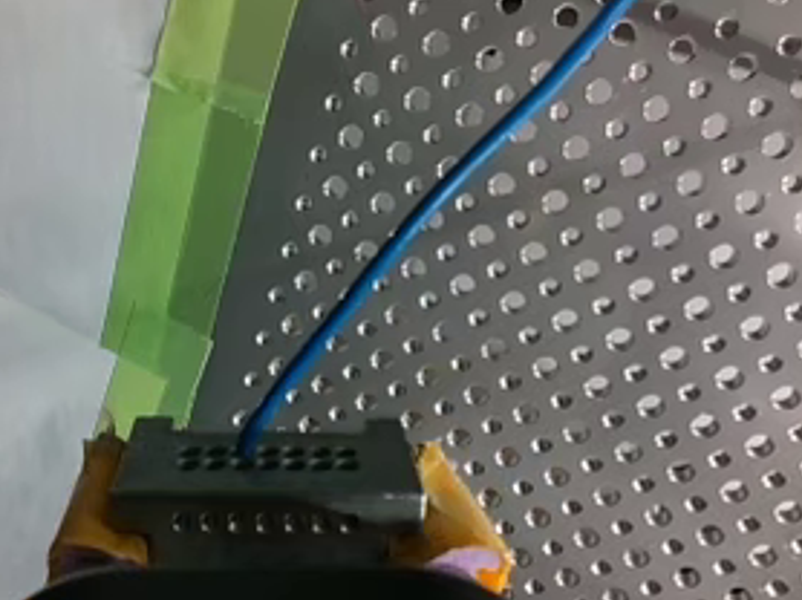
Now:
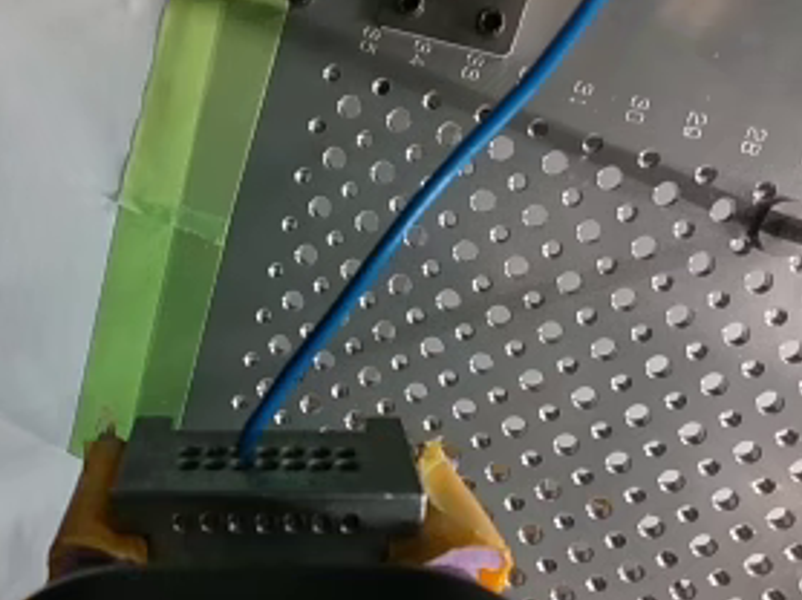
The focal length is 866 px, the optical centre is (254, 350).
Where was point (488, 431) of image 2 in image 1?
[538, 325]
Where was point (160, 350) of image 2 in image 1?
[194, 240]
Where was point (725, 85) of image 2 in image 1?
out of view
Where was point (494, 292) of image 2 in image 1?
[552, 176]
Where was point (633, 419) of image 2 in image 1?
[692, 313]
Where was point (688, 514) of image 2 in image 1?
[744, 413]
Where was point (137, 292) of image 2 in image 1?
[170, 178]
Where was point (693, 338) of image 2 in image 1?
[762, 226]
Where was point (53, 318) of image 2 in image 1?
[83, 206]
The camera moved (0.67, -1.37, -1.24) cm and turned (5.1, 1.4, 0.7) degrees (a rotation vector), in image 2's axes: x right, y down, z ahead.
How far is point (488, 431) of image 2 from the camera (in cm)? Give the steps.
Match in image 1: (538, 325)
Lens distortion: small
Without the rotation = (538, 325) rotated by (-5.1, -1.4, -0.7) degrees = (515, 399)
Parallax in y = 399 − 431 = -32 px
Pixels from centre = 399 − 350 = 49 px
Depth = (focal length × move down − pixels from centre × move ahead) ÷ parallax = (866 × (-1.37) − 49 × (-1.24)) ÷ (-32) = (-1186.42 − (-60.76)) ÷ (-32) = -1125.66 ÷ (-32) = 35.2 cm
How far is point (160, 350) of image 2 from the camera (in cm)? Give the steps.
Match in image 1: (194, 240)
Lens distortion: small
Without the rotation = (194, 240) rotated by (-5.1, -1.4, -0.7) degrees = (172, 318)
Parallax in y = 318 − 350 = -32 px
Pixels from centre = 318 − 350 = -32 px
Depth = (focal length × move down − pixels from centre × move ahead) ÷ parallax = (866 × (-1.37) − (-32) × (-1.24)) ÷ (-32) = (-1186.42 − 39.68) ÷ (-32) = -1226.1 ÷ (-32) = 38.3 cm
